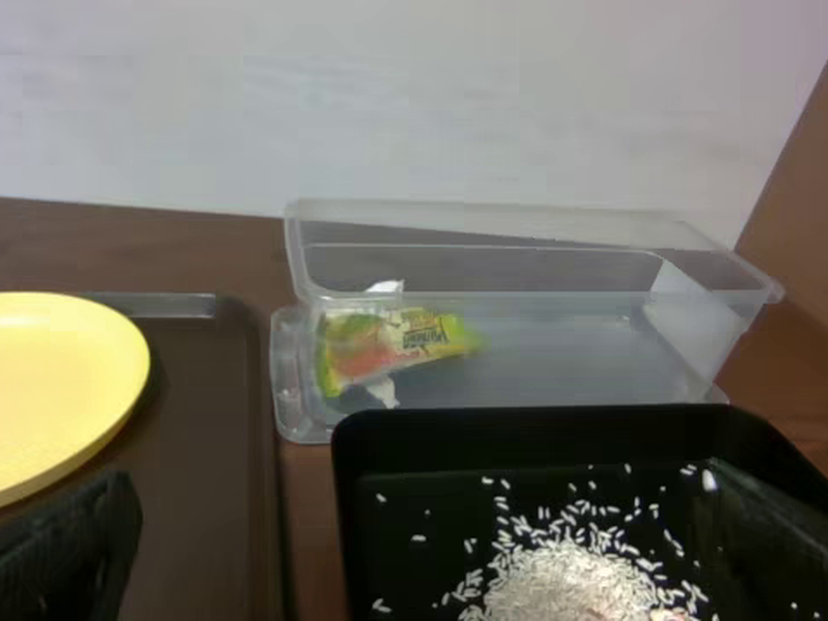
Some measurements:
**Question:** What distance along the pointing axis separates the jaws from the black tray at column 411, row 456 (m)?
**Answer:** about 0.179 m

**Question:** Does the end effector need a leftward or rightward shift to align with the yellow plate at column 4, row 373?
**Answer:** left

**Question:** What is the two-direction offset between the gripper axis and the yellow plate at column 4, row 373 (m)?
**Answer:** left 0.243 m, down 0.104 m

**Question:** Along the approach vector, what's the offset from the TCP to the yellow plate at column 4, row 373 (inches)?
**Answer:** about 8.5 in

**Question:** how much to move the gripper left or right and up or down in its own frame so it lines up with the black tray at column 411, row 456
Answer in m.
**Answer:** right 0.003 m, down 0.134 m

